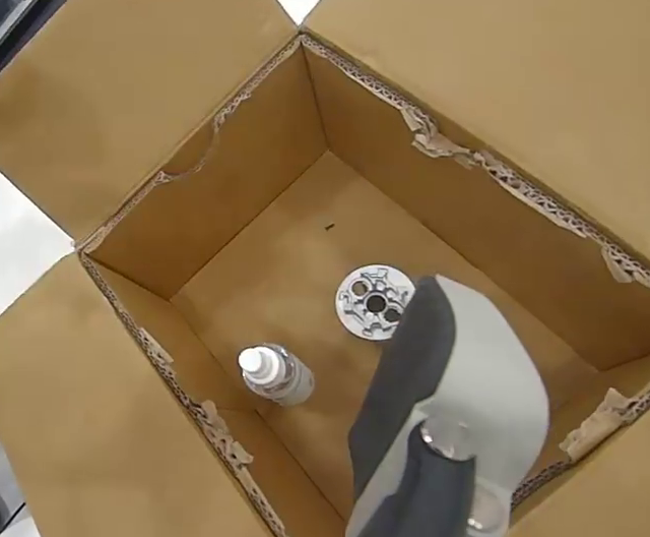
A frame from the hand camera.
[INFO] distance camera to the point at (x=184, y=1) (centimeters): 32.0
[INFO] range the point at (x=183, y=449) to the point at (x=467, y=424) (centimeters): 24.1
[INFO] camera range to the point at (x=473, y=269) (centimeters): 44.6
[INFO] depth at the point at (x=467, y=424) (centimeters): 8.4
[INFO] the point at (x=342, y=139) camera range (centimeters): 45.3
